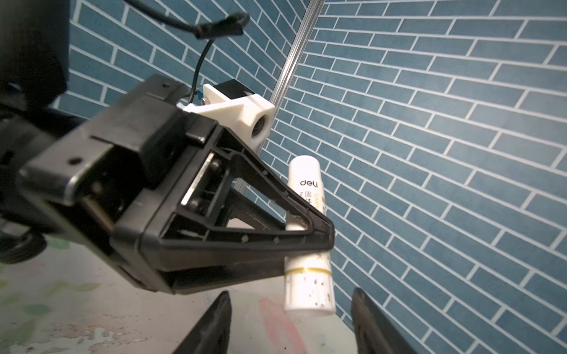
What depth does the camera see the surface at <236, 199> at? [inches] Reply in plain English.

Measured from the camera, the surface at <236, 199> is 5.2 inches away.

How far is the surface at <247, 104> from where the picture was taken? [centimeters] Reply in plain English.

The surface at <247, 104> lies at roughly 15.3 centimeters from the camera.

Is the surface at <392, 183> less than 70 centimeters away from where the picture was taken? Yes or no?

yes

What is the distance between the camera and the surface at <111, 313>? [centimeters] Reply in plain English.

The surface at <111, 313> lies at roughly 29.8 centimeters from the camera.

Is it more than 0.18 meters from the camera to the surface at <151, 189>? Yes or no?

no

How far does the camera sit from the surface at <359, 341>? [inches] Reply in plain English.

The distance between the lens and the surface at <359, 341> is 3.3 inches.

